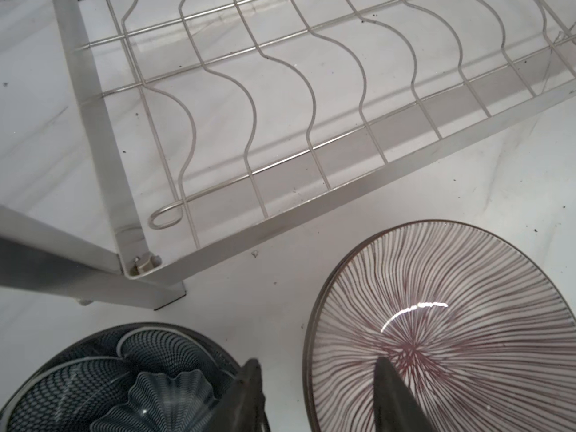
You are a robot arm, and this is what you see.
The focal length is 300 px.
distance camera to the purple-lined bowl at pixel (473, 338): 16 centimeters
closer to viewer the dark patterned bowl at pixel (118, 407) vs the surface at (206, 181): The dark patterned bowl at pixel (118, 407)
depth to the surface at (457, 333): 16 centimeters
the surface at (28, 307) observed depth: 20 centimeters
camera range to the surface at (472, 54): 23 centimeters
depth reading for the surface at (37, 177): 22 centimeters
distance from camera to the surface at (208, 113): 23 centimeters
